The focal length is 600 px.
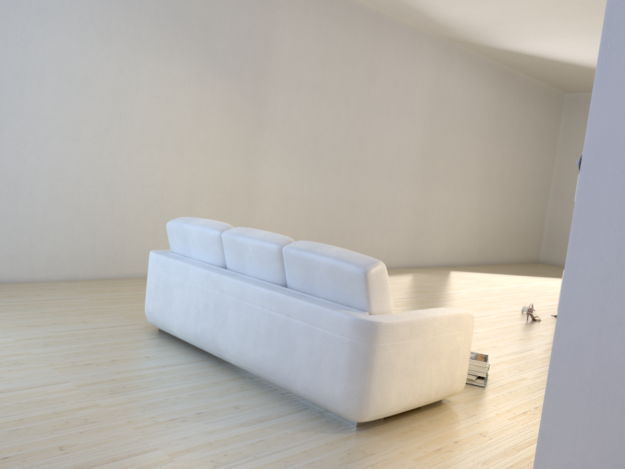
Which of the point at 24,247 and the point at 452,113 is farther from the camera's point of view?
the point at 452,113

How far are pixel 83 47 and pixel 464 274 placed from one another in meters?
6.50

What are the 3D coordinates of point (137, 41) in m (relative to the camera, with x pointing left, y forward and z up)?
(1.70, 5.82, 1.86)

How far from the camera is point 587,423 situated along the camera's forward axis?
2.12 m

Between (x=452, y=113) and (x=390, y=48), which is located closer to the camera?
(x=390, y=48)

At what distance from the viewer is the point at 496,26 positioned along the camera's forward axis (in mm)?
8326

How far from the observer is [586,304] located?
6.98 ft

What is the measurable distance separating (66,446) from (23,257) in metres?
3.36

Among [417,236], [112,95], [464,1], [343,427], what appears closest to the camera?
[343,427]

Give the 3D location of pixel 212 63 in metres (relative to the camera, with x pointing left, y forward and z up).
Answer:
(1.07, 6.45, 1.83)

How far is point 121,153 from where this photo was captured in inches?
231

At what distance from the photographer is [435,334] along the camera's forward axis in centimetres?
316

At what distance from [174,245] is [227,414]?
62.4 inches

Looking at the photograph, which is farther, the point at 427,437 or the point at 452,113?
the point at 452,113

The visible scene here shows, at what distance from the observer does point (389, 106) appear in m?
8.61

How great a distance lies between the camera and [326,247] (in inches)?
127

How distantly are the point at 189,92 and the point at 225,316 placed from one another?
3.44 meters

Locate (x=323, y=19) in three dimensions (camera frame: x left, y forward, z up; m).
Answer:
(-0.13, 7.49, 2.66)

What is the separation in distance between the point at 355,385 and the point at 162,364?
132 cm

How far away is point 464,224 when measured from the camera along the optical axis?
10.5 meters

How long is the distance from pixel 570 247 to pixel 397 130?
22.5 feet

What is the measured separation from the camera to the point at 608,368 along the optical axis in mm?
2072

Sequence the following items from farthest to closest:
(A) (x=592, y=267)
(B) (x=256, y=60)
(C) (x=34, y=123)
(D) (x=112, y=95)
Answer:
(B) (x=256, y=60)
(D) (x=112, y=95)
(C) (x=34, y=123)
(A) (x=592, y=267)
